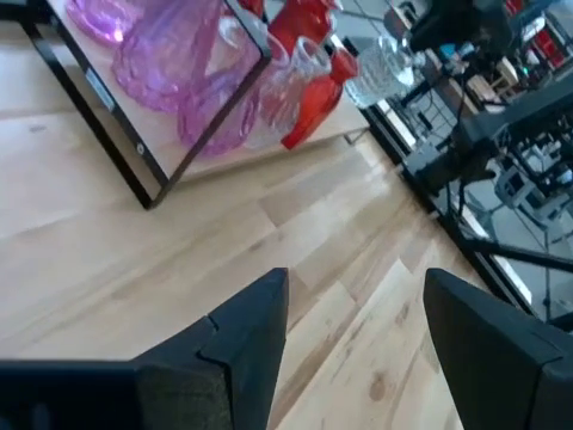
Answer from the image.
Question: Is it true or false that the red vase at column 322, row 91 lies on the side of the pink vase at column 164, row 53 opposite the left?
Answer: true

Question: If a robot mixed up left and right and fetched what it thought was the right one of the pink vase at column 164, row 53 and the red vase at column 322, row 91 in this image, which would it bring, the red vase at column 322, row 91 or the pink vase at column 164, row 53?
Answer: the pink vase

